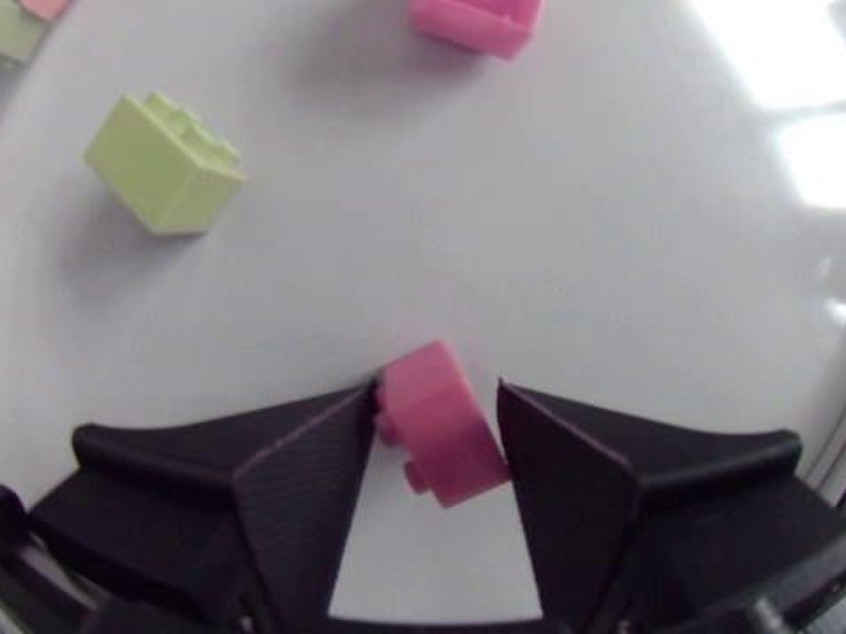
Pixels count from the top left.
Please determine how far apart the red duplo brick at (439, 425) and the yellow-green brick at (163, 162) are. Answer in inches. about 3.4 inches
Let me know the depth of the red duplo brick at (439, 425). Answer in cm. about 9.2 centimeters
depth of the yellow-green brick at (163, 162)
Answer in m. about 0.068 meters
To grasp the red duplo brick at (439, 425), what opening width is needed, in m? about 0.022 meters
